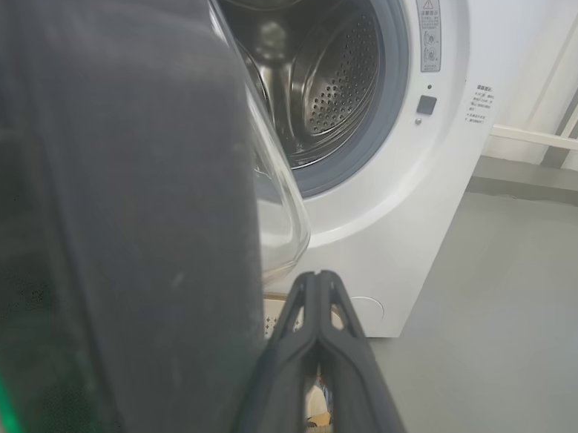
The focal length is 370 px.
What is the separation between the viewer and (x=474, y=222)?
1.14 meters

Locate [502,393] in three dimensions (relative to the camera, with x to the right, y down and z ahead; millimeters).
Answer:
(381, 318, 618)

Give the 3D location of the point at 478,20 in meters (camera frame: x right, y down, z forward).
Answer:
(0.207, -0.216, 0.380)

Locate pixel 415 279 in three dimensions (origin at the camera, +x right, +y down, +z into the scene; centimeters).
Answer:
(20.9, 10.6, 59.2)

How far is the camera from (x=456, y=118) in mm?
441

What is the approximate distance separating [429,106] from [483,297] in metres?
0.58

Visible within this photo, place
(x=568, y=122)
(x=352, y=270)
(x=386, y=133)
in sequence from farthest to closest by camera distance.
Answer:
(x=568, y=122) > (x=352, y=270) > (x=386, y=133)

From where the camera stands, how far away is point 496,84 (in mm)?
417

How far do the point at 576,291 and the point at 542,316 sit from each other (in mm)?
192

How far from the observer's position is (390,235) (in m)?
0.54

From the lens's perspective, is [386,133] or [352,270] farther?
[352,270]

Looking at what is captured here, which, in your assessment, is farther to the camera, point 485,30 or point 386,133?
point 386,133

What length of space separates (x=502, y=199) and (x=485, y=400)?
95.7 cm

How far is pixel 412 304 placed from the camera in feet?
2.05

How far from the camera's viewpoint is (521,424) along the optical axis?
570 mm

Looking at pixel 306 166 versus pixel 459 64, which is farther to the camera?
pixel 306 166

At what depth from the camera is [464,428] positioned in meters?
0.56

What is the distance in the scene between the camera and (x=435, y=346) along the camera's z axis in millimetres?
694

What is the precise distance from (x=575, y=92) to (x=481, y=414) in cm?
130.1

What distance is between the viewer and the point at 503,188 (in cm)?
134.7

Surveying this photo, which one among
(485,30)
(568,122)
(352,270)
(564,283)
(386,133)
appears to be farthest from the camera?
(568,122)

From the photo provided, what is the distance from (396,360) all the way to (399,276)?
7.02 inches

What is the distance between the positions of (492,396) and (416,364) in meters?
0.14
